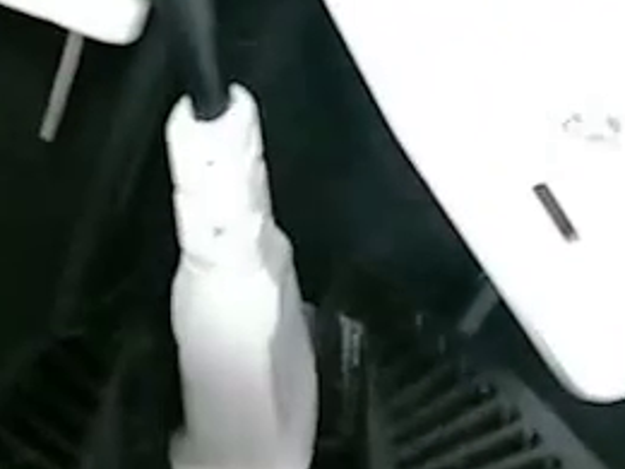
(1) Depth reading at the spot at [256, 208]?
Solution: 96 mm
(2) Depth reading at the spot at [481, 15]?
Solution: 87 mm
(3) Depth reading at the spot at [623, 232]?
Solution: 94 mm
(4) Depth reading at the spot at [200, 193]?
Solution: 94 mm
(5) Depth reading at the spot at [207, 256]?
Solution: 98 mm
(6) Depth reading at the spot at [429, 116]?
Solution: 92 mm
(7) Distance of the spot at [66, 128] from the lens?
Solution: 115 mm
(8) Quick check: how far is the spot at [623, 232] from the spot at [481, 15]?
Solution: 23 mm
